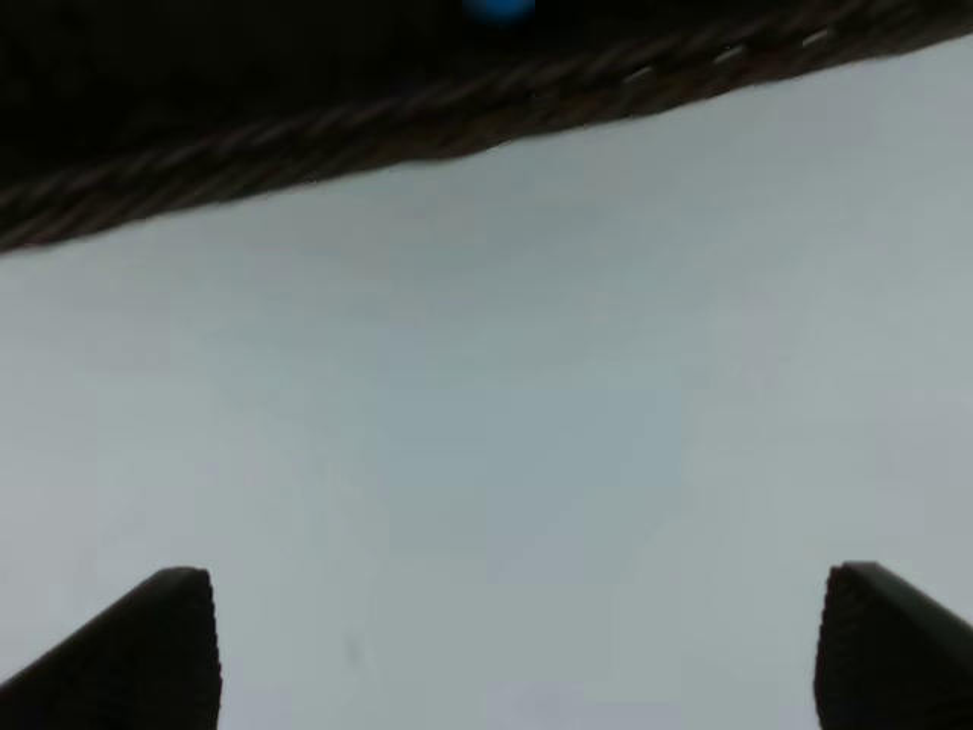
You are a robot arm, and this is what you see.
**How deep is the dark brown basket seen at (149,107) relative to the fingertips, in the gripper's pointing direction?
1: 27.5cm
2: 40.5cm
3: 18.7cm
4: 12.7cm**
3

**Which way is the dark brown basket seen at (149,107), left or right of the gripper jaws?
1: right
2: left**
2

